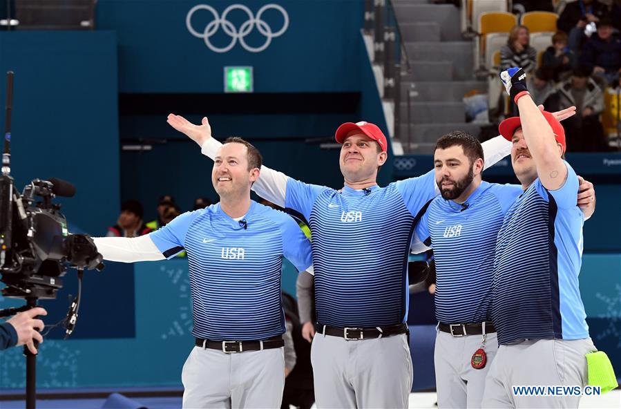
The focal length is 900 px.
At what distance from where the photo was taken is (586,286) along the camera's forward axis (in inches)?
394

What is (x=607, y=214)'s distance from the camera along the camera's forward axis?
13.0 metres

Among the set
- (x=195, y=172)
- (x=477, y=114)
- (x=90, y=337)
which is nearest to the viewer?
(x=90, y=337)

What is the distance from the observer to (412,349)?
8289 millimetres

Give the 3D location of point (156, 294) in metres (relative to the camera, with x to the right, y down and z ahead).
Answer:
(-1.67, 0.98, 9.84)

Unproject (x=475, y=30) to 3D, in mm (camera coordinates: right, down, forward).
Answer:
(2627, -2775, 14398)

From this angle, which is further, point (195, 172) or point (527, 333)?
point (195, 172)

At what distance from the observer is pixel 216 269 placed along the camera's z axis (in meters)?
5.04

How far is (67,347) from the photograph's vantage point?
969 cm

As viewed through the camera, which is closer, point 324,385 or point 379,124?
point 324,385

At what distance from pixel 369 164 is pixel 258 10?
944 cm

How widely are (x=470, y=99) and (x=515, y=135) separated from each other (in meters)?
8.61

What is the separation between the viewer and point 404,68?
12.8 meters

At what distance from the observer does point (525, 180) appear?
4.83 meters

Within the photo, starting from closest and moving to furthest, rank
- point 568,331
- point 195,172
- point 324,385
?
point 568,331, point 324,385, point 195,172

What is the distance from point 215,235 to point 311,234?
619mm

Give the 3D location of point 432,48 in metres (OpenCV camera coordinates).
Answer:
(1.93, -2.48, 14.39)

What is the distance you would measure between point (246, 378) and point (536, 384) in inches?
60.5

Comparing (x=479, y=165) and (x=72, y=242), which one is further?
(x=479, y=165)

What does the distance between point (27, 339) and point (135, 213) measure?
23.4ft

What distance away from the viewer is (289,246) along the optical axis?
5219mm

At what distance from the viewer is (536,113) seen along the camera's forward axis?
426 cm

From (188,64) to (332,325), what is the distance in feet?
32.3
